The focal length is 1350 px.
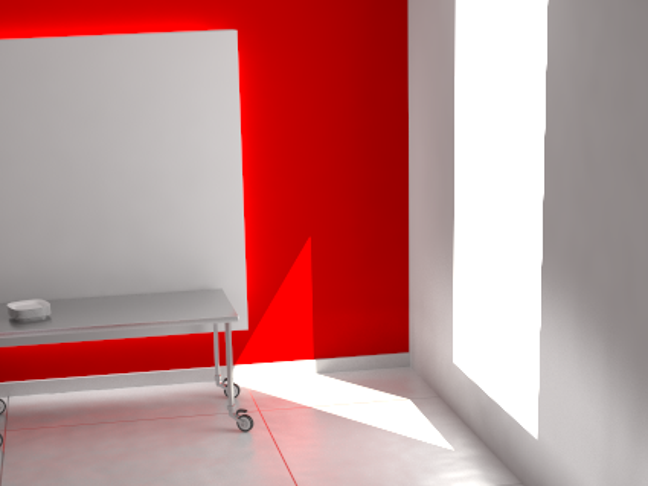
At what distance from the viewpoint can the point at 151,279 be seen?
8149 millimetres

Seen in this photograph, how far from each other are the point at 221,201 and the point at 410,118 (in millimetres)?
1321

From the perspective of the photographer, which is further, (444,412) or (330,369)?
(330,369)

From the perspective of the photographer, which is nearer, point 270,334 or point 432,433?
point 432,433

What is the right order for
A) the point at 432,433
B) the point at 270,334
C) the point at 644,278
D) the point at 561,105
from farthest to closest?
the point at 270,334, the point at 432,433, the point at 561,105, the point at 644,278

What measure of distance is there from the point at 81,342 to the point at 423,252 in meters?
2.21

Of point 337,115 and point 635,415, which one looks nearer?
point 635,415

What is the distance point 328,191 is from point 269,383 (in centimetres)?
127

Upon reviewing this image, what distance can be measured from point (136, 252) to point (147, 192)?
365mm

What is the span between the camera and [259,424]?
7.76 m

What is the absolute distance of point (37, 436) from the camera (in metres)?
7.61

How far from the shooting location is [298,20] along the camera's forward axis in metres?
8.34

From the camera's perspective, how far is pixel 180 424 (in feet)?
25.5

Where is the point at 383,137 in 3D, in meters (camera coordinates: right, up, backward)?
(0.37, 0.65, -8.58)

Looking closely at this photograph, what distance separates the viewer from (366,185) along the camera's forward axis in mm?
8613

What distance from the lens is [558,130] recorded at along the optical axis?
607cm

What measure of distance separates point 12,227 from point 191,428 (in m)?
1.60

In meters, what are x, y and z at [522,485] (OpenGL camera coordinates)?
(0.99, -1.21, -6.75)

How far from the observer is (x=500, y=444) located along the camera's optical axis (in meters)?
7.08

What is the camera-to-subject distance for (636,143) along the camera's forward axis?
5.28m

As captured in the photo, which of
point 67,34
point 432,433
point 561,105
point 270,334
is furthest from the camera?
point 270,334

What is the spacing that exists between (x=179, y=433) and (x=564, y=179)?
9.23 feet

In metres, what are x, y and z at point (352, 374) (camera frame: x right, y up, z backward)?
(0.19, -0.85, -8.73)
